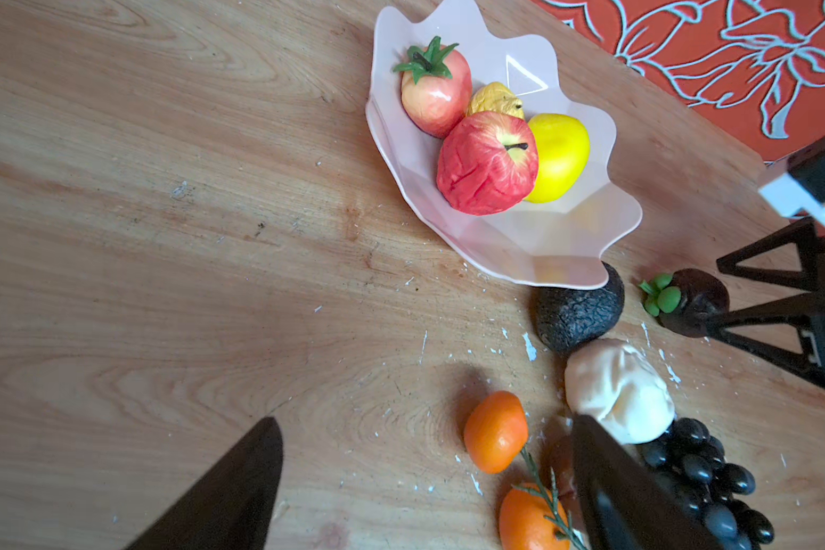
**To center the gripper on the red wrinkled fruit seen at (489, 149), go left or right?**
Pretty sure it's right.

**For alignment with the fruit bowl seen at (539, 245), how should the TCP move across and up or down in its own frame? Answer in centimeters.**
To line the gripper up with the fruit bowl seen at (539, 245) in its own frame, it should move 9.7 cm right and 5.5 cm down.

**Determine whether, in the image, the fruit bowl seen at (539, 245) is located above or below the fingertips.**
The fruit bowl seen at (539, 245) appears above the fingertips in the image.

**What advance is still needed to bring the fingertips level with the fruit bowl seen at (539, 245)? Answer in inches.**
7.7 in forward.

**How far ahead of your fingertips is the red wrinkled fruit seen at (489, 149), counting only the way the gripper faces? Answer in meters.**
0.183 m.

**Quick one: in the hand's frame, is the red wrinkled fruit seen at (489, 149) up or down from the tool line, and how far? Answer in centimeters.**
In the end effector's frame, the vertical correction needed to align with the red wrinkled fruit seen at (489, 149) is 2.3 cm up.

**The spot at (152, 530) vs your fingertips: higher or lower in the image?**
The spot at (152, 530) is lower in the image.

